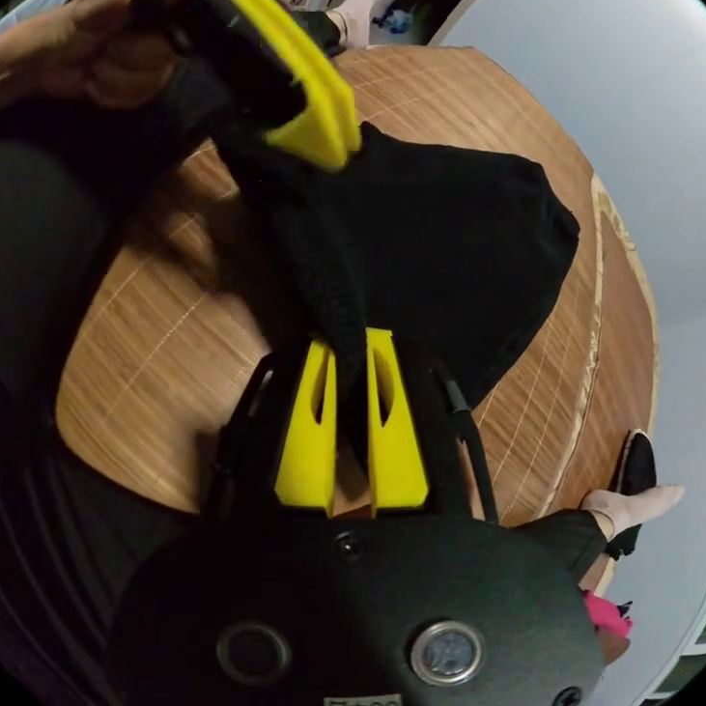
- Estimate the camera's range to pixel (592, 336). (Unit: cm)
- That's 46.3 cm.
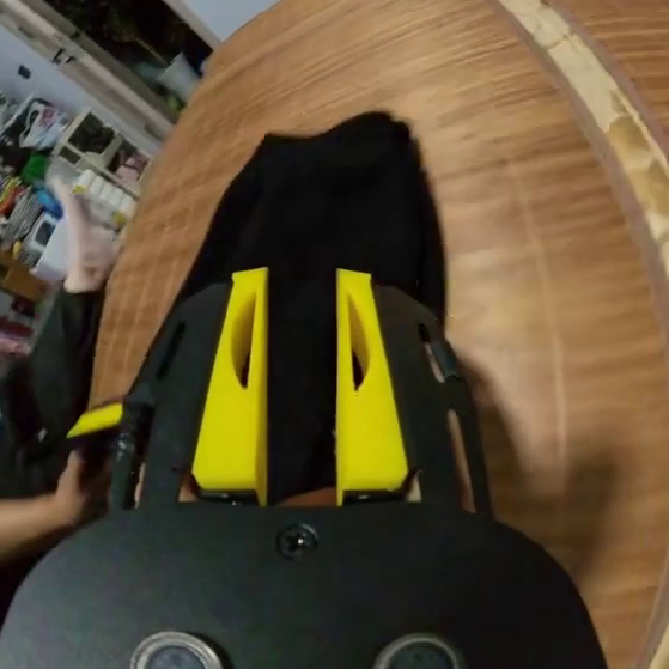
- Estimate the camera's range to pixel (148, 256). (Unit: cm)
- That's 52.1 cm.
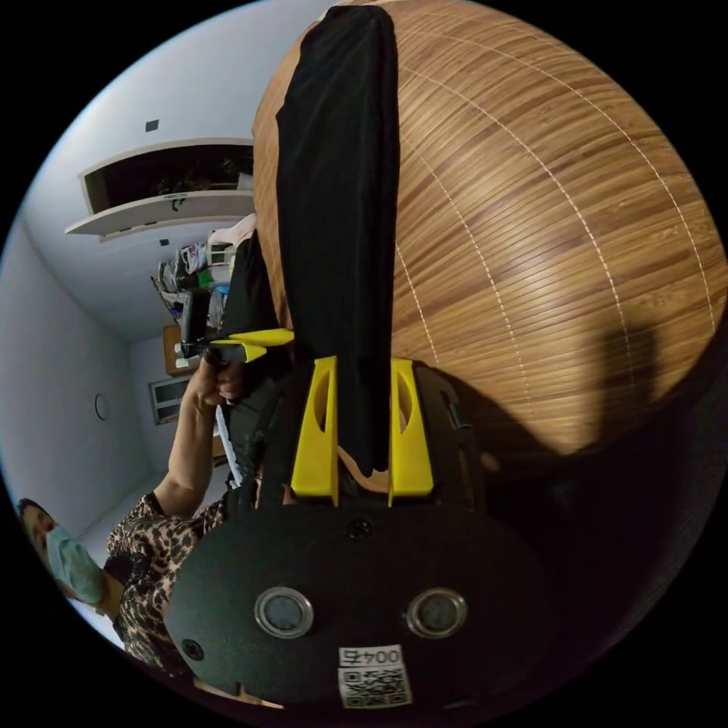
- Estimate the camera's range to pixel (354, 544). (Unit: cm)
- That's 4.1 cm.
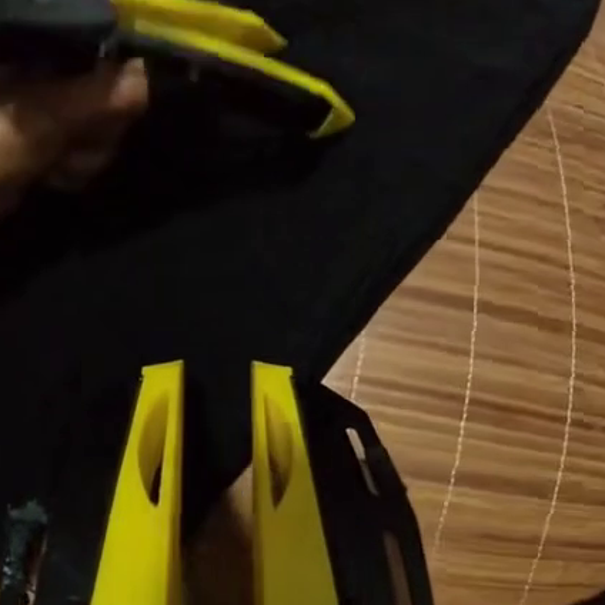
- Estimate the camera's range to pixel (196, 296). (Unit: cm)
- That's 20.3 cm.
